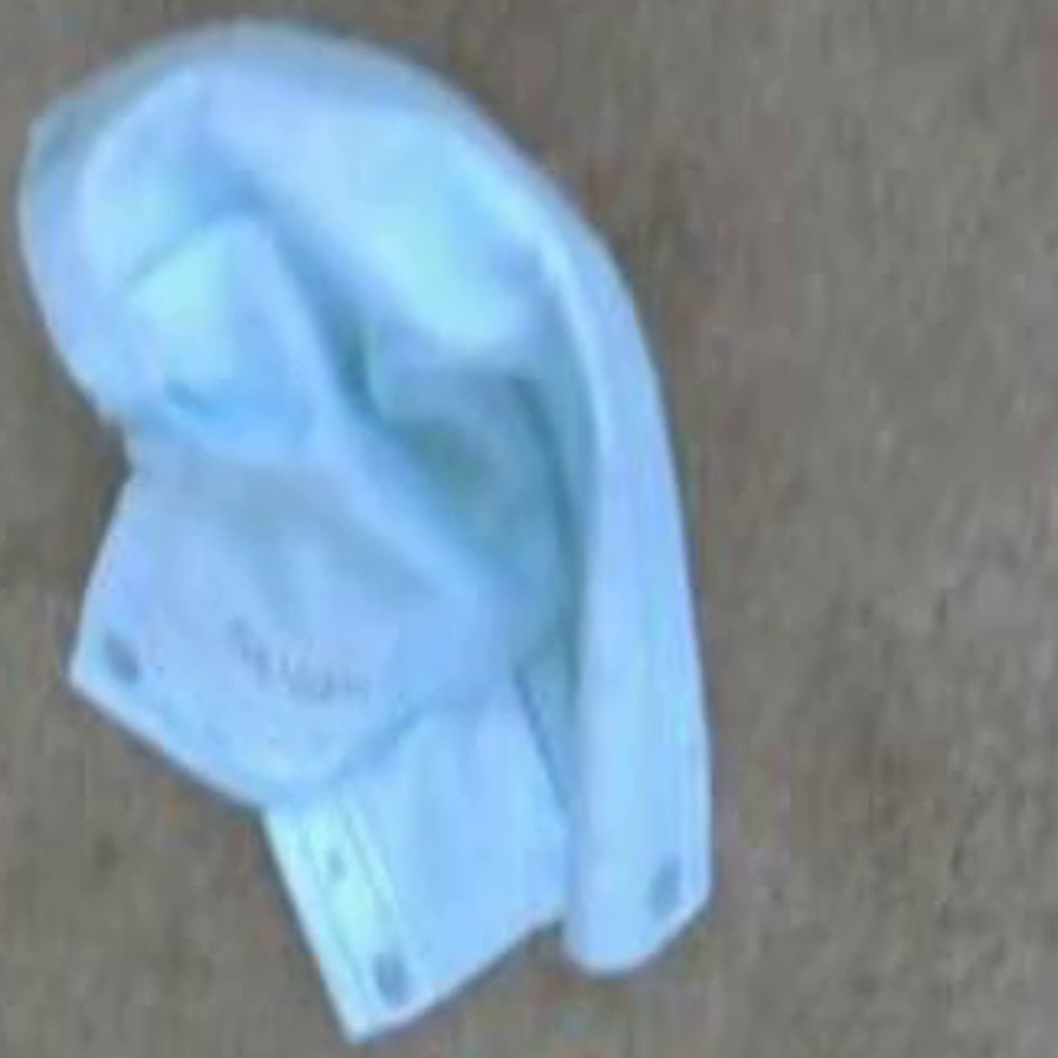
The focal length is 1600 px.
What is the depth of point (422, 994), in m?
0.254
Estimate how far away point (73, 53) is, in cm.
24.5
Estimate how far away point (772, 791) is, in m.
0.263
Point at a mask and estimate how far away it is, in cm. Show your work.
Pixel: (386, 560)
Opposite edges: (101, 554), (678, 485)
Size in pixels = sqrt((678 - 101)^2 + (554 - 485)^2) = 581 px
Real size ≈ 8.5 cm
Distance from the camera = focal length * real size / size in pixels = 1600 * 8.5 / 581 = 23.4 cm
